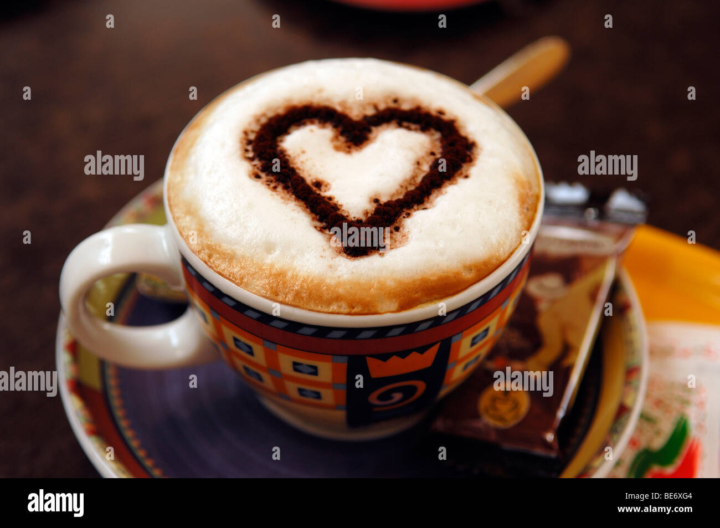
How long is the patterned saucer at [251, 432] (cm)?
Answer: around 15.4 cm
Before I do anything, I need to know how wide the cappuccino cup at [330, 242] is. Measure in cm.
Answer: around 8.9 cm
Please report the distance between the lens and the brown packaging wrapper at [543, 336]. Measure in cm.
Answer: around 24.8 cm
